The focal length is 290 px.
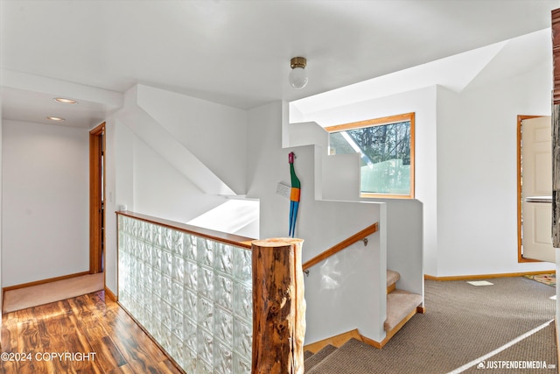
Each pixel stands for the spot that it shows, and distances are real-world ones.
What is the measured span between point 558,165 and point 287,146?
2.34m

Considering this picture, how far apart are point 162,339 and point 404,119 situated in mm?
3634

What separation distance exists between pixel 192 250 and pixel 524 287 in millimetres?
3566

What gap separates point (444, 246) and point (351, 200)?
1510 millimetres

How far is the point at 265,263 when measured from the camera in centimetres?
118

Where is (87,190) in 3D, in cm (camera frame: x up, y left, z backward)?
(-5, 263, -402)

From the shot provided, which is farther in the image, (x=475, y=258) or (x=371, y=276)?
(x=475, y=258)

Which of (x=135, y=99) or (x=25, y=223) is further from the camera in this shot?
(x=25, y=223)

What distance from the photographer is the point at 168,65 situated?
2152mm

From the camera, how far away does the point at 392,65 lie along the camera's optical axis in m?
2.14

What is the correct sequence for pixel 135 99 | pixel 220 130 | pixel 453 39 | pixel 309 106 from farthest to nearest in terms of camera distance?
pixel 309 106 > pixel 220 130 > pixel 135 99 > pixel 453 39

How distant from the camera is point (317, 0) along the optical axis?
138 centimetres

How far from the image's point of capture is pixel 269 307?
1.17 meters

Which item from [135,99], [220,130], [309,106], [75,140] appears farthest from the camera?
[309,106]

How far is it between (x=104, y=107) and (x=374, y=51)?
2524 millimetres

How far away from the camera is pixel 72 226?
389 cm

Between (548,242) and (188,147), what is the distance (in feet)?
14.0

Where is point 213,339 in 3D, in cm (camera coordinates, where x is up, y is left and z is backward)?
(-95, 41, -184)

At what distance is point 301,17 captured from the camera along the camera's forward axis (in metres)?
1.52

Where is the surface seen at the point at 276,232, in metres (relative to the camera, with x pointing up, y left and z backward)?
(-0.48, 0.03, -3.08)

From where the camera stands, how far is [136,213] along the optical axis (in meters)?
3.13

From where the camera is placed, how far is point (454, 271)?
11.8ft

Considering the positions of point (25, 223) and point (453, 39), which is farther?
point (25, 223)
